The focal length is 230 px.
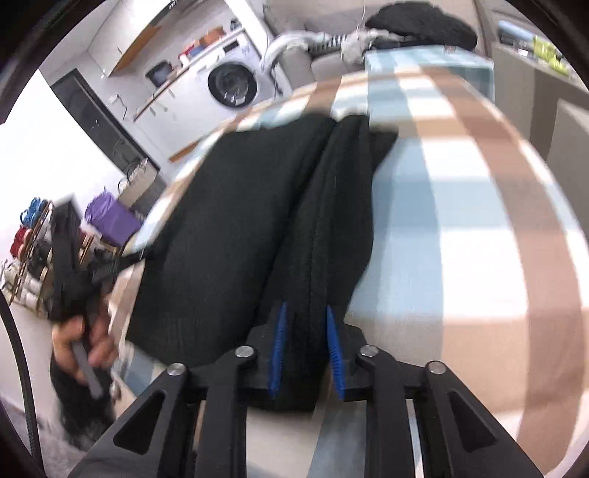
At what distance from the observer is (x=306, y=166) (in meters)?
0.187

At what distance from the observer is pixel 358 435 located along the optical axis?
0.307 ft

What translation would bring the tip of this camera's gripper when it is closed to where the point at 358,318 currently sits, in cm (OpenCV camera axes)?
(3.4, 0.6, 0.8)

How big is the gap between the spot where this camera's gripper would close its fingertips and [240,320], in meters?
0.050

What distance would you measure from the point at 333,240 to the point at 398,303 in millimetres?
61

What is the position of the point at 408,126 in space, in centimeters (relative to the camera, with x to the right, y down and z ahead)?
(13.1, -16.0, 22.9)

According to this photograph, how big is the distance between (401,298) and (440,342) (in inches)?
1.56

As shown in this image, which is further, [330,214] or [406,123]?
[406,123]

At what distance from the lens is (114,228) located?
3.923ft

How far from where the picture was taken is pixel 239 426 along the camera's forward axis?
1.80 inches

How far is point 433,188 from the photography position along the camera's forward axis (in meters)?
0.167

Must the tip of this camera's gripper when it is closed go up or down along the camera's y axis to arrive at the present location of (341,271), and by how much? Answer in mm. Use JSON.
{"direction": "up", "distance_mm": 24}

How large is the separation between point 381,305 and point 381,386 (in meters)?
0.083

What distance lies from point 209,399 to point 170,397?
0.014 meters

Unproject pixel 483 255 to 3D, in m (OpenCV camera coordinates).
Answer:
(0.126, 0.002, 0.121)

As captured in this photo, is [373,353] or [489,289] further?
[489,289]

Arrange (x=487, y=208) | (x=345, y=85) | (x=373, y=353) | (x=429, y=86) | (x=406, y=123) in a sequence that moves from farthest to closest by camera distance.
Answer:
(x=345, y=85)
(x=429, y=86)
(x=406, y=123)
(x=487, y=208)
(x=373, y=353)

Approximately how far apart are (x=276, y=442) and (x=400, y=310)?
120 mm

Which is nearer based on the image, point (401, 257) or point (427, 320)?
point (427, 320)

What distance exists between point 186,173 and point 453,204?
0.535 metres

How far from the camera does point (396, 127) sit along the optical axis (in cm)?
23.6

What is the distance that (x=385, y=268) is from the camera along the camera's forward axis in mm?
149

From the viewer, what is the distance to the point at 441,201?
157 millimetres

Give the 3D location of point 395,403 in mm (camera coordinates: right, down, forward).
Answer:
(26, 44, 50)

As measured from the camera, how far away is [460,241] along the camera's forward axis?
0.134 metres

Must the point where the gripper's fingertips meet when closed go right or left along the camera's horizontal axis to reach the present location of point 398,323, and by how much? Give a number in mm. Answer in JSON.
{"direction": "right", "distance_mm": 57}

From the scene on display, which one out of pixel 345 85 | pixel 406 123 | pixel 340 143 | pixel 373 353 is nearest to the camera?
pixel 373 353
